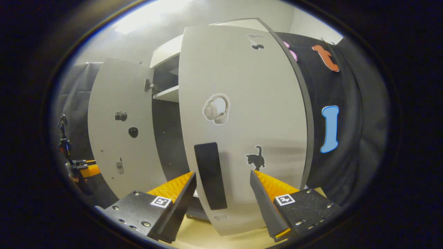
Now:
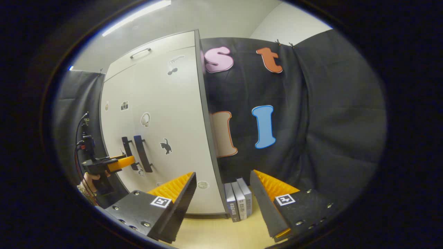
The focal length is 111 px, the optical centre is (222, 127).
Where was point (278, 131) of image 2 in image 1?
[341, 134]
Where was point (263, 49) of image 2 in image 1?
[317, 47]
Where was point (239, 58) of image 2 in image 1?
[300, 53]
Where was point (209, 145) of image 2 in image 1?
[308, 150]
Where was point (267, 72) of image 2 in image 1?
[328, 71]
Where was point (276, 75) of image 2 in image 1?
[335, 74]
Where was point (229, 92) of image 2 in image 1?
hidden
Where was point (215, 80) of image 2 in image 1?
hidden
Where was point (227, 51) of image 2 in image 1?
[286, 45]
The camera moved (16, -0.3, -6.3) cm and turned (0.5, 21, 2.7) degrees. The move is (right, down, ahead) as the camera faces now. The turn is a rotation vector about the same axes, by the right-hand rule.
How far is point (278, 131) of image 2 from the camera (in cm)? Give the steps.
Match in image 1: (341, 134)
Lens distortion: too large to triangulate
Depth: about 63.5 cm
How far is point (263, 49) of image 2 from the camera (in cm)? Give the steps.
Match in image 1: (317, 47)
Lens distortion: too large to triangulate
Depth: about 60.0 cm
